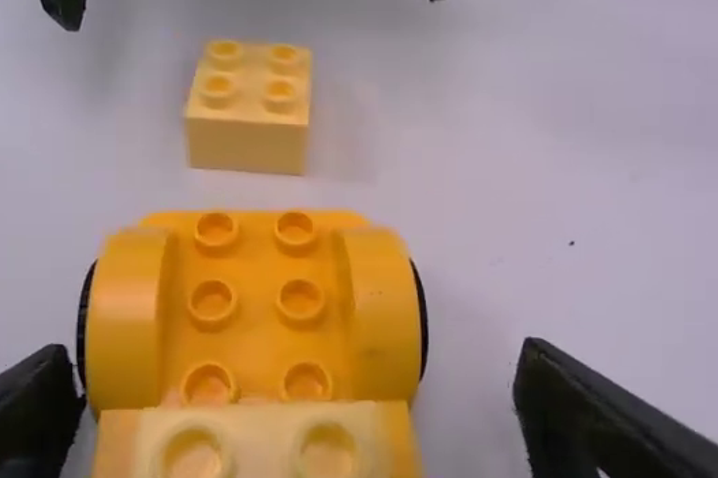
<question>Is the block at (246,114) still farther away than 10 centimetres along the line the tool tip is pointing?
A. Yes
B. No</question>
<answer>B</answer>
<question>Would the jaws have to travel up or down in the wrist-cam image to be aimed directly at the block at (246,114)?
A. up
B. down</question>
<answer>A</answer>
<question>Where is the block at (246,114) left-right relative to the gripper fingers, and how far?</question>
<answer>1.3 centimetres to the left</answer>
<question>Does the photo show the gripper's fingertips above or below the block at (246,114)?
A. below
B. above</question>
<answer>A</answer>
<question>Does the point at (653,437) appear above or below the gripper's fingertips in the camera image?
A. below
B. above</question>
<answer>A</answer>
